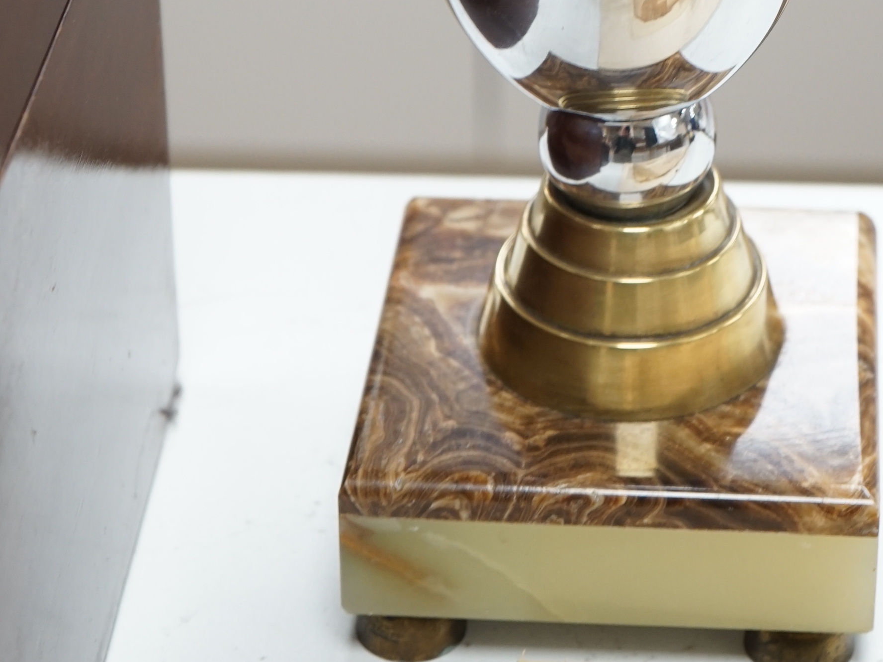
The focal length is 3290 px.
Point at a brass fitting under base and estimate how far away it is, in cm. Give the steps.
Position in the image: (631, 310)
Opposite edges: (484, 310), (774, 307)
Apparent size = √((774 - 484)² + (310 - 307)²) = 290 px
True size ≈ 7.3 cm
Depth = focal length × true size / apparent size = 3290 × 7.3 / 290 = 82.8 cm
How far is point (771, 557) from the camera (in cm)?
81.3
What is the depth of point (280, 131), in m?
2.19
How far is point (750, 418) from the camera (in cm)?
83.7
